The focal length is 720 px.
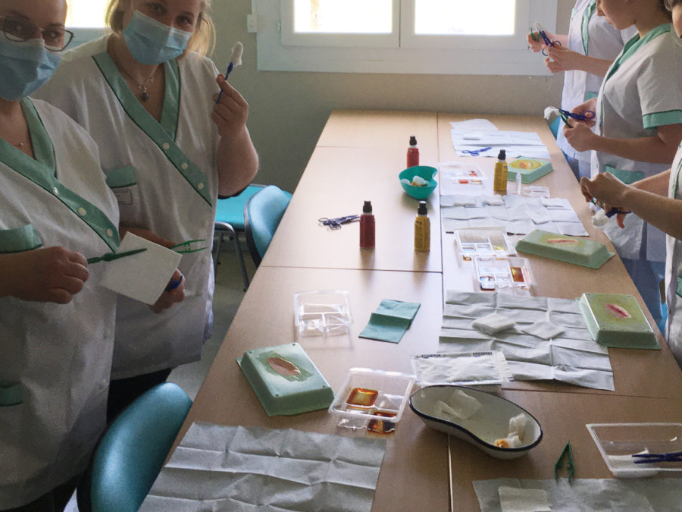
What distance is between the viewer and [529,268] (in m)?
2.07

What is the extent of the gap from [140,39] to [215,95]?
236 millimetres

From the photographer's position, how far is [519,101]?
4026mm

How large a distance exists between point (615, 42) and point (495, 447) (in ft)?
7.71

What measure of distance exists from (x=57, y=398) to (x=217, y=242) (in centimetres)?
209

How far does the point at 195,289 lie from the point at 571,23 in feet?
7.91

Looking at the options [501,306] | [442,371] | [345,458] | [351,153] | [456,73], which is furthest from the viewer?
[456,73]

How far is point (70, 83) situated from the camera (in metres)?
1.75

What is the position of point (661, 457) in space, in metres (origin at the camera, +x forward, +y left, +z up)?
(1.27, -0.57, -0.36)

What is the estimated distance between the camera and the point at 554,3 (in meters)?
3.82

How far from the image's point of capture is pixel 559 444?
4.36 ft

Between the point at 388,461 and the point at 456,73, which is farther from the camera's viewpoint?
the point at 456,73

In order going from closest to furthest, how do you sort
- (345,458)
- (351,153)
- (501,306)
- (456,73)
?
(345,458)
(501,306)
(351,153)
(456,73)

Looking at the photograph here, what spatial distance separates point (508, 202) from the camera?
104 inches

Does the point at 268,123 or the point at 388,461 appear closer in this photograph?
the point at 388,461

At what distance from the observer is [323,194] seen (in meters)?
2.75

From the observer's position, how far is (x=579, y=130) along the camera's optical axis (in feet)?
7.84

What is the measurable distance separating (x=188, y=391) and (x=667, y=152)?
2029 millimetres

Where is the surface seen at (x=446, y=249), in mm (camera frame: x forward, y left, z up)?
(2247, -330, 21)

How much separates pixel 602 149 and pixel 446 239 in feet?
1.99

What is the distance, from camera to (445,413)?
139 centimetres

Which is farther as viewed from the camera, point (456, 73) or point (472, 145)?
point (456, 73)

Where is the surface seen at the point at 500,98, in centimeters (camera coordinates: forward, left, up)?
(403, -89, 88)
